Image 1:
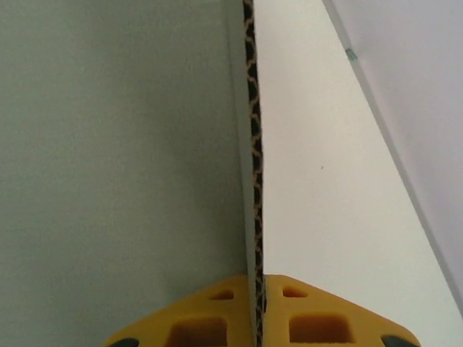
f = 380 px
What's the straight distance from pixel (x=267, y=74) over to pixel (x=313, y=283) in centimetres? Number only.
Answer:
20.3
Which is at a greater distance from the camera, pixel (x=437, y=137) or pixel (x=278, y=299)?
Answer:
pixel (x=437, y=137)
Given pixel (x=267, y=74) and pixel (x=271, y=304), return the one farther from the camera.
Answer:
pixel (x=267, y=74)
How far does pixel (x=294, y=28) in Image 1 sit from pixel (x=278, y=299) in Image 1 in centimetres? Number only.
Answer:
35.6
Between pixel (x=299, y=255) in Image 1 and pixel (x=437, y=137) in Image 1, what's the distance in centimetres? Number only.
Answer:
22.6
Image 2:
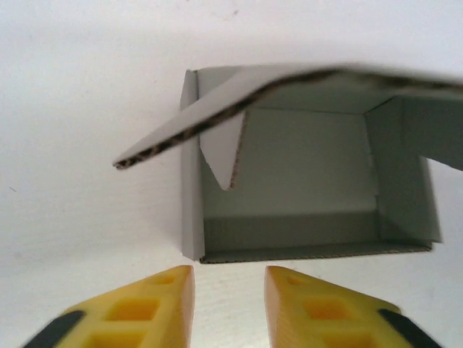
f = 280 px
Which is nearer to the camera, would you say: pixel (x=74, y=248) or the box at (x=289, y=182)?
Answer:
pixel (x=74, y=248)
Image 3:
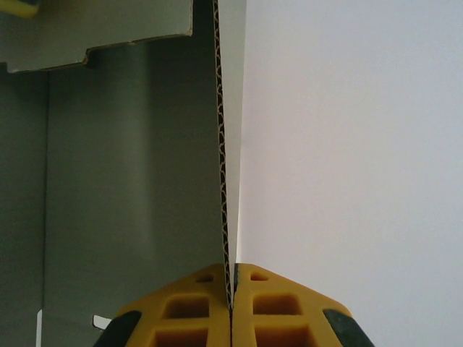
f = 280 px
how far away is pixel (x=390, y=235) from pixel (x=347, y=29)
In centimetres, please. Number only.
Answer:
30.0
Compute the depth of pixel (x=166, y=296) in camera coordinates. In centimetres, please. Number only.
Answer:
7.1
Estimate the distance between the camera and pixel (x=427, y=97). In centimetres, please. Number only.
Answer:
36.2
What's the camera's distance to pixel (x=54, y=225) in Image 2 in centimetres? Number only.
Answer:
16.1
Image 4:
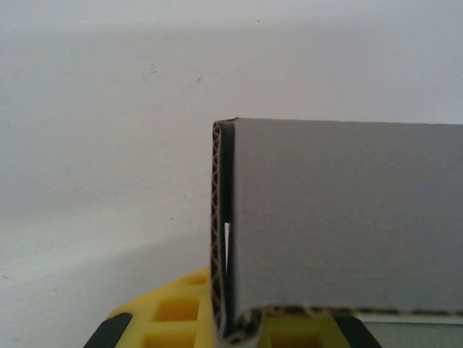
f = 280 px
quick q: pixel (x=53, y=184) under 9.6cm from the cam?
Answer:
No
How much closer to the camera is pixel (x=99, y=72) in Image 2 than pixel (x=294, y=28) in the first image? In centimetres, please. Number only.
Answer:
19.9
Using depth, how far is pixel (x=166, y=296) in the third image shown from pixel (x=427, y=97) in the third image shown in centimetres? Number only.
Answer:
41.7
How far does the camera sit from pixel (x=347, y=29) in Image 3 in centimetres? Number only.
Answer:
38.9
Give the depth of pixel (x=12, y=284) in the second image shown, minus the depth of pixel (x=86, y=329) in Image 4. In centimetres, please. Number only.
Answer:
-2.6
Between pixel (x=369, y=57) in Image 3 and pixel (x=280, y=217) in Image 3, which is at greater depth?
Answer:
pixel (x=280, y=217) in Image 3
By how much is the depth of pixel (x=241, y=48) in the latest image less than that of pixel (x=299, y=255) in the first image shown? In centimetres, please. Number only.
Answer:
9.7
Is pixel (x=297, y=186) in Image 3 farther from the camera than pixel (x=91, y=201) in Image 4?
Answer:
Yes
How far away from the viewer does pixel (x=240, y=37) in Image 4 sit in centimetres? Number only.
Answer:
25.4
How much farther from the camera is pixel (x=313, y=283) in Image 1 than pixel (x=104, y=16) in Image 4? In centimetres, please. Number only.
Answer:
13.3
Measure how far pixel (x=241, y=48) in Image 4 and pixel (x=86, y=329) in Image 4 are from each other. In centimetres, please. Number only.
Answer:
24.5
